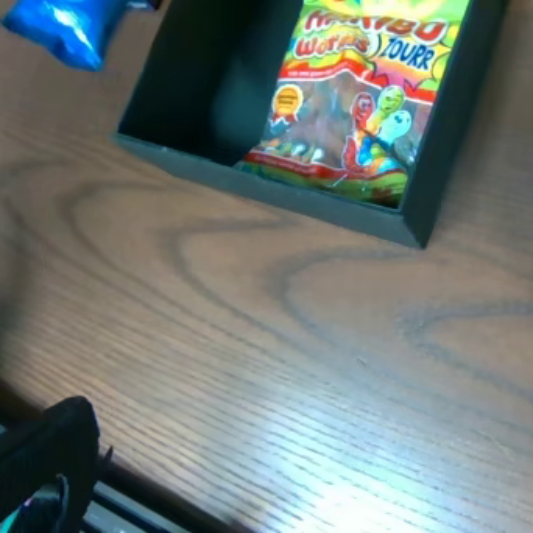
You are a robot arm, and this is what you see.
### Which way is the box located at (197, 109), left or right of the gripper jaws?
Left.

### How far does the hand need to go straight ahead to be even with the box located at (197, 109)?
Approx. 316 millimeters.

